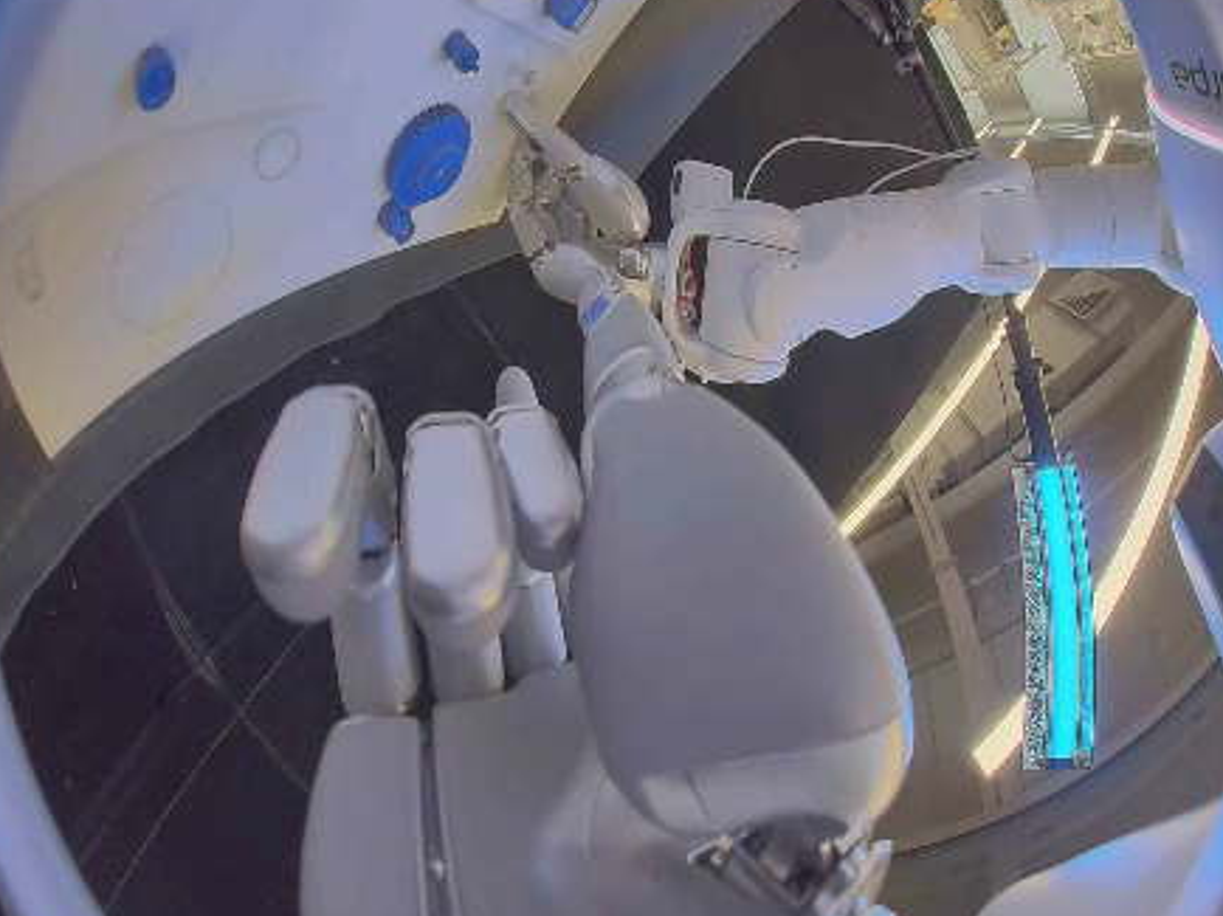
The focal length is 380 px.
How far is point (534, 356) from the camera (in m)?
0.987
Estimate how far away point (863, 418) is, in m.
1.157
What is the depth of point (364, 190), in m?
0.182
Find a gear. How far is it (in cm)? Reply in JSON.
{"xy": [429, 150], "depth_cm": 18.7}
